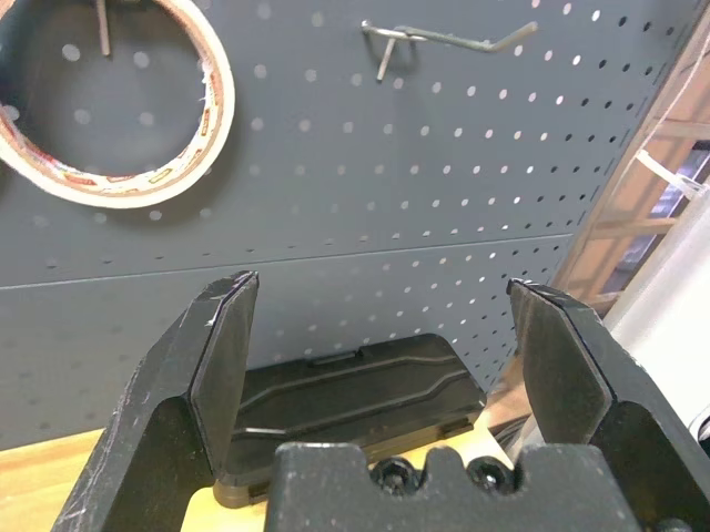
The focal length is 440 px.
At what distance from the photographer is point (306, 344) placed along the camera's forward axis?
0.304 metres

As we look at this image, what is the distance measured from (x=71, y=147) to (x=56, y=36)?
0.134 feet

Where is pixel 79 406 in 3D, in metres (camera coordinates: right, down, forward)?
(-0.159, 0.085, 0.256)

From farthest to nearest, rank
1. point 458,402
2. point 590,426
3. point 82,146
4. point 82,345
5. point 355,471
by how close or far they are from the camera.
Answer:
point 458,402
point 82,345
point 82,146
point 590,426
point 355,471

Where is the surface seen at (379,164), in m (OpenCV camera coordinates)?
(0.017, -0.056, 0.250)

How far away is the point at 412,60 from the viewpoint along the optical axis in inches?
8.80

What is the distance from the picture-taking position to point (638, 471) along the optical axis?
2.97 inches

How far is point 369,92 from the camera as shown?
0.735 feet

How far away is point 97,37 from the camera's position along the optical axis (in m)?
0.161

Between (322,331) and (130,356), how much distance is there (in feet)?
0.393

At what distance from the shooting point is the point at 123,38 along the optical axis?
0.165 m

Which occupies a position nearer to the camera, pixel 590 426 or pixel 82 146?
pixel 590 426

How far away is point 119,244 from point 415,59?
0.574 ft

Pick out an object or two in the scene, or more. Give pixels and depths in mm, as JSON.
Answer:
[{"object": "pegboard", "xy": [383, 288], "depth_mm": 305}]

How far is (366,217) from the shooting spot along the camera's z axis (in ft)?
0.874

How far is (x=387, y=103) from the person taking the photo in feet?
0.759

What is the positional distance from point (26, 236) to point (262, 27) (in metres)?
0.140

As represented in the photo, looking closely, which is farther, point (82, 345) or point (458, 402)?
point (458, 402)
